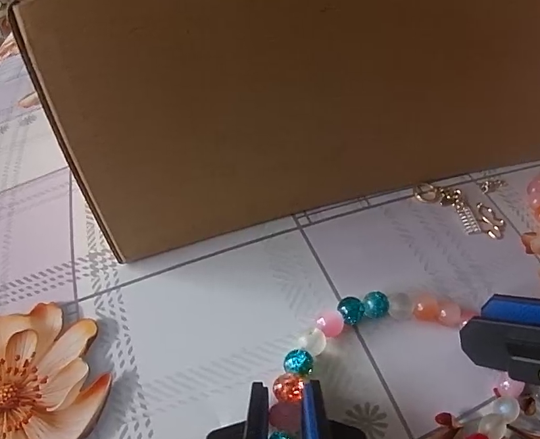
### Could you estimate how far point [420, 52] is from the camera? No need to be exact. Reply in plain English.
The distance from the camera to point [420, 52] is 0.15 m.

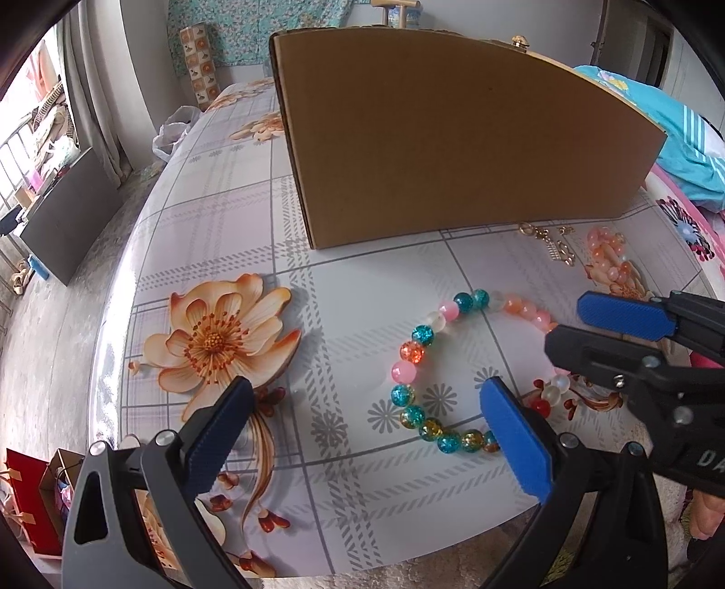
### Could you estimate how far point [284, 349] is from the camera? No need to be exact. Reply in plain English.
The distance from the camera to point [284, 349] is 0.13 m.

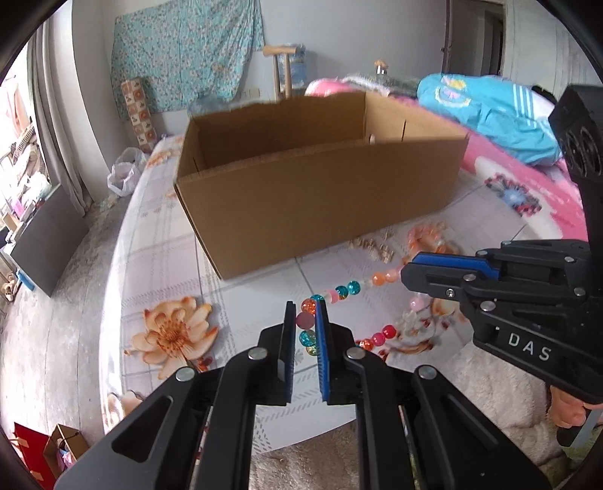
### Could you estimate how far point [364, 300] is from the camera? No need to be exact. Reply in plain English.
The distance from the camera to point [364, 300] is 0.20 m.

